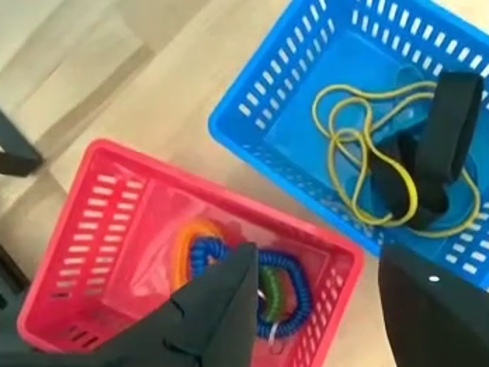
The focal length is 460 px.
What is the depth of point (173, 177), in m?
0.234
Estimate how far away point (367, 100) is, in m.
0.269
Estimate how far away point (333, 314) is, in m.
0.213
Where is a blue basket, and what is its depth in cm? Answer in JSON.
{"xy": [357, 30], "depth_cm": 27.1}
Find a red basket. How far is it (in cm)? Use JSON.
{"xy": [100, 286], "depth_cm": 28.4}
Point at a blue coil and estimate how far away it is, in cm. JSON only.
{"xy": [207, 248], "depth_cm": 27.0}
